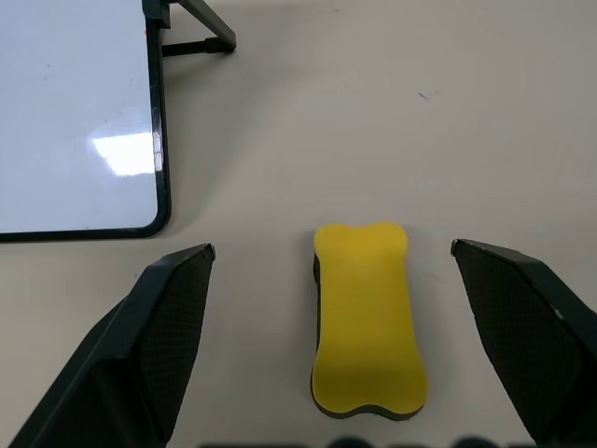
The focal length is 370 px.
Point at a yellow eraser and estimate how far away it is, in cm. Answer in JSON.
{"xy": [365, 317], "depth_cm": 12.7}
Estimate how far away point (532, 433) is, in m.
0.070
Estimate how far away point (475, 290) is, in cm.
9.4
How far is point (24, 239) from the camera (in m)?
0.181
